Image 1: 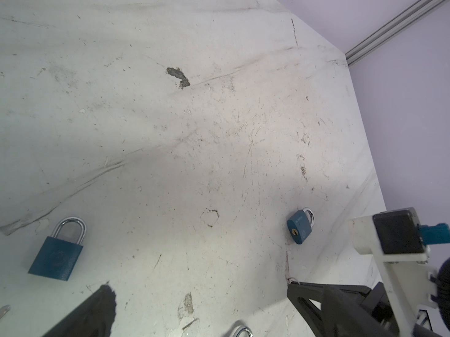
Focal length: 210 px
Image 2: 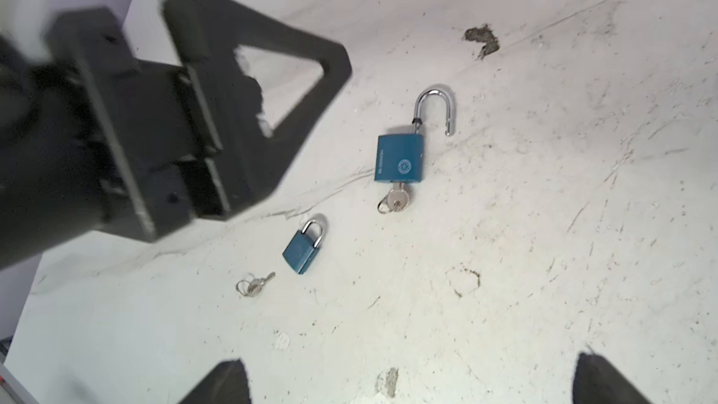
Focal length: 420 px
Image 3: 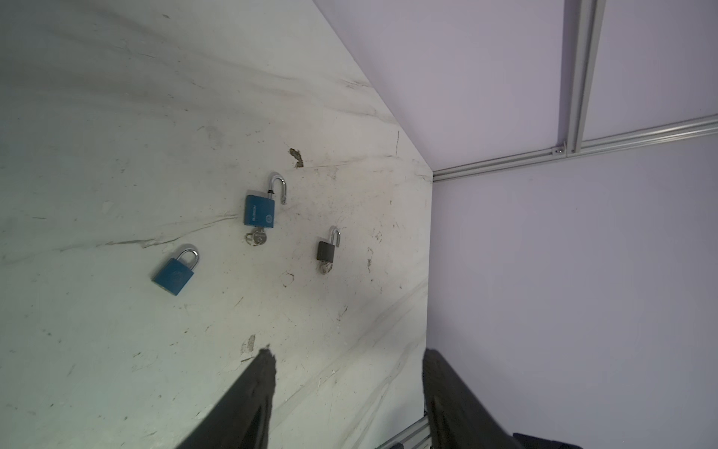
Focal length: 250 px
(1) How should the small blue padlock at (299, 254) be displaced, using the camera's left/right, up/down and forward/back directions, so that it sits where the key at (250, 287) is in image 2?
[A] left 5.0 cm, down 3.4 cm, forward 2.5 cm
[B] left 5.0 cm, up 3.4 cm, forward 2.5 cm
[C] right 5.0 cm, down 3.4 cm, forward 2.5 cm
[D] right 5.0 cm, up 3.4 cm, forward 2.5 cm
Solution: [A]
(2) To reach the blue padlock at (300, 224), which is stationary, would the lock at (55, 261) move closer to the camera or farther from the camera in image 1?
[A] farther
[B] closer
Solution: [A]
